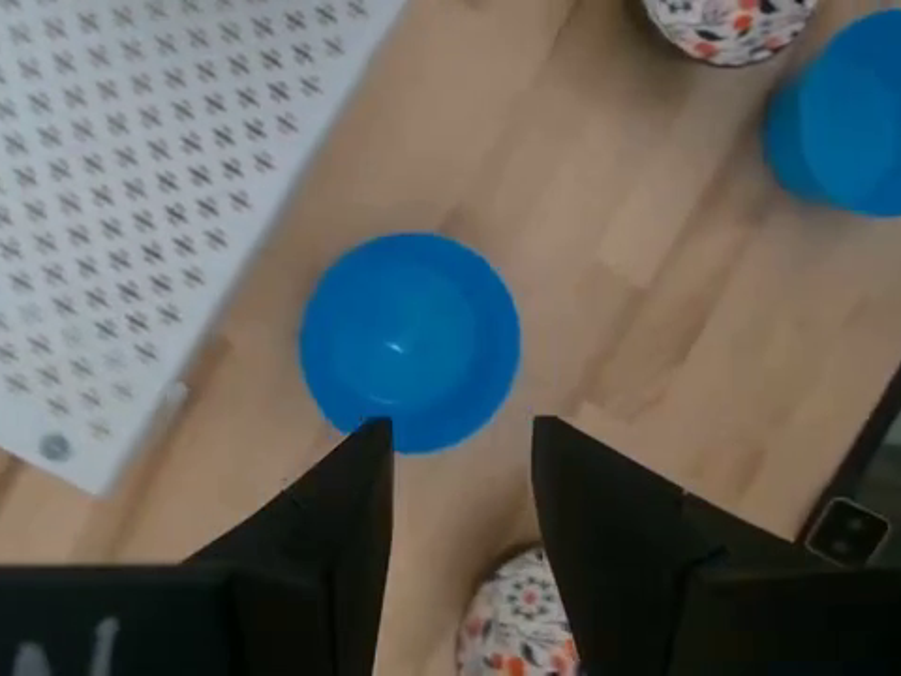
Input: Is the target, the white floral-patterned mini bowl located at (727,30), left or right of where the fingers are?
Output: right
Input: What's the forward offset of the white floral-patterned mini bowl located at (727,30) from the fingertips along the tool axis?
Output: around 0.311 meters
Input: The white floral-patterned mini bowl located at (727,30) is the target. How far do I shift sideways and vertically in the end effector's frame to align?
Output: right: 0.179 meters, up: 0.109 meters
